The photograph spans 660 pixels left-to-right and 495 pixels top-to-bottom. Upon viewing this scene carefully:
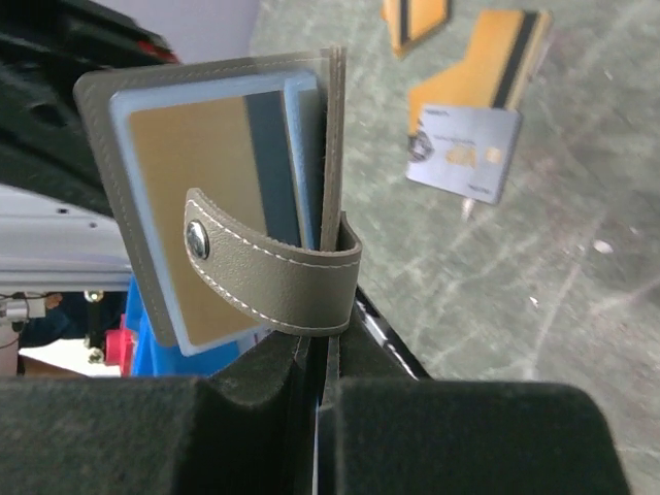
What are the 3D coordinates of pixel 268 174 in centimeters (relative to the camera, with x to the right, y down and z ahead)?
(-1.5, -1.8, 11.1)

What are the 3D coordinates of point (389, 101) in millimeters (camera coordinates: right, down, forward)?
(48, -117, 357)

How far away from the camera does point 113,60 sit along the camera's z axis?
175 mm

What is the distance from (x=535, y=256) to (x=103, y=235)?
14.65 inches

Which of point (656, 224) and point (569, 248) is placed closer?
point (656, 224)

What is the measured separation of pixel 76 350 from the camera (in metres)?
1.385

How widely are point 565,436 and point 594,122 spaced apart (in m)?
0.227

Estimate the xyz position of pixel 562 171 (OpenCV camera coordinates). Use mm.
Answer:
(120, -39, 226)

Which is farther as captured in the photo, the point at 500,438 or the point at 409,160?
the point at 409,160

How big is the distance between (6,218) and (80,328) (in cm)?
114.7

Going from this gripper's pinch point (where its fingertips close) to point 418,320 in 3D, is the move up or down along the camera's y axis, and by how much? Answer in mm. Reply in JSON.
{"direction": "down", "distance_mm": 33}

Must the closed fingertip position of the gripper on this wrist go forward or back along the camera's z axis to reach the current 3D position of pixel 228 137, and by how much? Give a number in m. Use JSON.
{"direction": "back", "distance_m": 0.042}

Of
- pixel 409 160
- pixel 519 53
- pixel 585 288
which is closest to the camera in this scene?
pixel 585 288

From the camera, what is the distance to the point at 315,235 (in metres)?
0.112

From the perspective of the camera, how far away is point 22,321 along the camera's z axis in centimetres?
91.9

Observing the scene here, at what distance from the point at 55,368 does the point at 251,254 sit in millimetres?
1253

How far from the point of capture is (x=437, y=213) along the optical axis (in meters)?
0.304

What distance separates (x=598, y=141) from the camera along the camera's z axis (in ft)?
0.690

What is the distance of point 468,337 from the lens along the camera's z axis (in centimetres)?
27.5

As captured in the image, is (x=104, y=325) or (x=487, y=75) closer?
(x=487, y=75)

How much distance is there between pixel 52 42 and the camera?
0.516 ft

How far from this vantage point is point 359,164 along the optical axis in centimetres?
39.2

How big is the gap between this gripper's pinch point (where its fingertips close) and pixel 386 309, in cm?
20.6

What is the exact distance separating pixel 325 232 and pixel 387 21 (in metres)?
0.313

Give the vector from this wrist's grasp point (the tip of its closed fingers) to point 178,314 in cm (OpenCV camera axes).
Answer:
(-4.3, 0.1, -1.9)

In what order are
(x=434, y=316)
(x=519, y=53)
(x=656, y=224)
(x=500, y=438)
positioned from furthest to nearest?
(x=434, y=316) → (x=519, y=53) → (x=656, y=224) → (x=500, y=438)

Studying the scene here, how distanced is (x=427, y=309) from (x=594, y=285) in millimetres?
118
